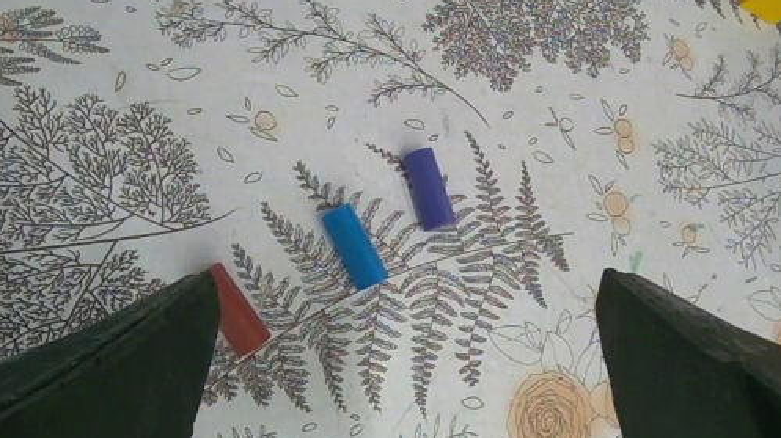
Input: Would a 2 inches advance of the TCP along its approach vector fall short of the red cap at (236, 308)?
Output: No.
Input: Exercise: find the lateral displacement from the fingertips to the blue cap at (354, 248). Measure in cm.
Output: Roughly 2.0 centimetres to the left.
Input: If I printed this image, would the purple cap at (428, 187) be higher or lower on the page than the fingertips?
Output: The purple cap at (428, 187) is higher in the image.
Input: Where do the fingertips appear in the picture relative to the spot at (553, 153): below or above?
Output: In the picture, the fingertips are below the spot at (553, 153).
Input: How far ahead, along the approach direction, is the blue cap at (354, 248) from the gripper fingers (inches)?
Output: 2.4 inches.
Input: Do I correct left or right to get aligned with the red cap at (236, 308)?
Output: Going by the photo, left.
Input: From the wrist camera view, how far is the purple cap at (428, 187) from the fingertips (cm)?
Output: It measures 11.1 centimetres.
